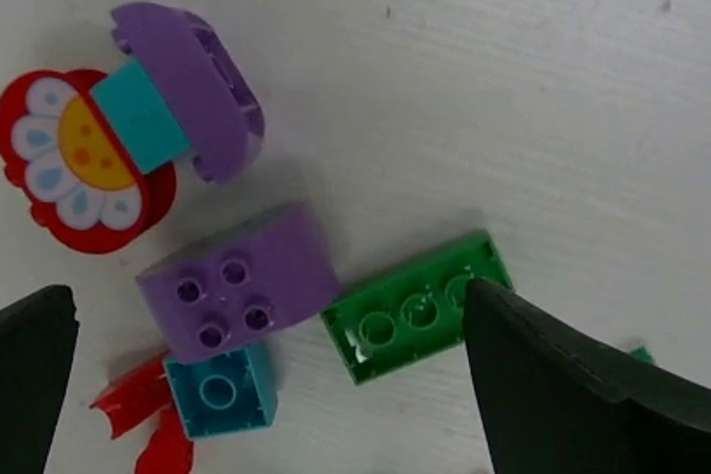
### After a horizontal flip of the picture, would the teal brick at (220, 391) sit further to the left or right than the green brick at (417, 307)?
right

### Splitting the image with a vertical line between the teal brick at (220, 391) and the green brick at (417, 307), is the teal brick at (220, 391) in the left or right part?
left

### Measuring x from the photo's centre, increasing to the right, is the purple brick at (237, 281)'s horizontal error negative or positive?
negative

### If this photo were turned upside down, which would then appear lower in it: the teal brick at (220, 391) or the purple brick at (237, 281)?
the purple brick

